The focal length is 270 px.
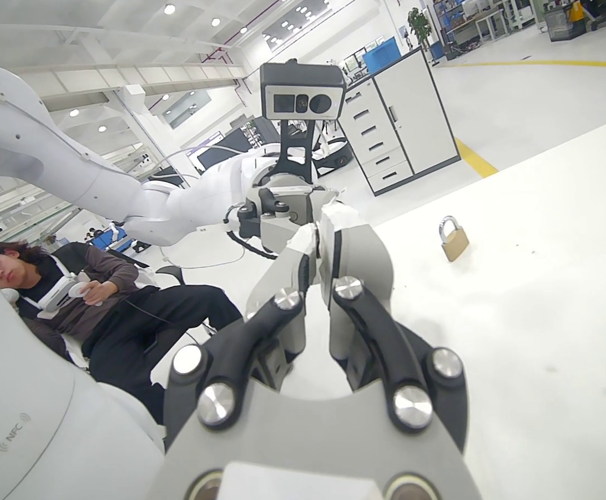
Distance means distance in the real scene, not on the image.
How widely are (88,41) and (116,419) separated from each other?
523.6cm

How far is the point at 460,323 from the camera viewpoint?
0.996ft

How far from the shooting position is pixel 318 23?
15.842 feet

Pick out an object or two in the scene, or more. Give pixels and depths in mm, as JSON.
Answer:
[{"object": "padlock", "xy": [454, 241], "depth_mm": 372}]

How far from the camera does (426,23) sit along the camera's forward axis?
4230 millimetres

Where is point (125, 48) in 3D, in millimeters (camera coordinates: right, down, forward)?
(-2989, -3354, 3914)

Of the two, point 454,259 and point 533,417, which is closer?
point 533,417

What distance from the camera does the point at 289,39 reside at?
16.629ft

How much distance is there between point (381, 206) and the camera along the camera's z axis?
203.5 centimetres

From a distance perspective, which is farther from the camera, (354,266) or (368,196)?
(368,196)

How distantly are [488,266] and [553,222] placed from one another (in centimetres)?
10.2

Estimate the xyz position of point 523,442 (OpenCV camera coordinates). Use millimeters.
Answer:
(170, 150, 198)

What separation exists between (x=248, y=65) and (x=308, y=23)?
5.173 feet

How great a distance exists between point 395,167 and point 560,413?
6.734 feet

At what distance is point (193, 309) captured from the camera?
4.318ft

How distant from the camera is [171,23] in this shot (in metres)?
4.103

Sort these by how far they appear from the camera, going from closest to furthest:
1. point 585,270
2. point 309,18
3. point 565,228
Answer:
1. point 585,270
2. point 565,228
3. point 309,18

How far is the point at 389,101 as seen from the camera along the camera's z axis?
1.734 meters
